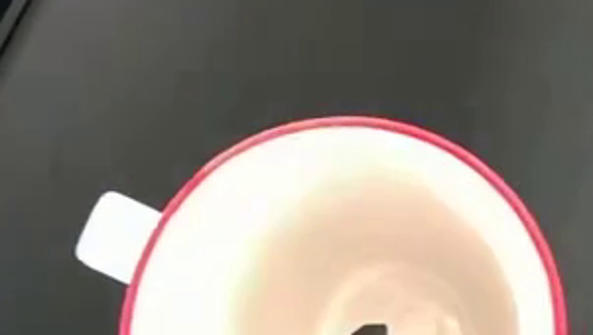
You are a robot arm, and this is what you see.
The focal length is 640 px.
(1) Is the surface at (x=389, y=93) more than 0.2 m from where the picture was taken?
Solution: yes
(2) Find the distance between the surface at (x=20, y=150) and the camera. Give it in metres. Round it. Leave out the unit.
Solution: 0.28
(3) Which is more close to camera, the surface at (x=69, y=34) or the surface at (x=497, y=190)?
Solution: surface at (x=497, y=190)
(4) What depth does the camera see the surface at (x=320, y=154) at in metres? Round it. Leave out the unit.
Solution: 0.13
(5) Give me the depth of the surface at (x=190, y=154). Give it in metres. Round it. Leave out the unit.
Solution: 0.26
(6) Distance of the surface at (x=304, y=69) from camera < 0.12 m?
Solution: no
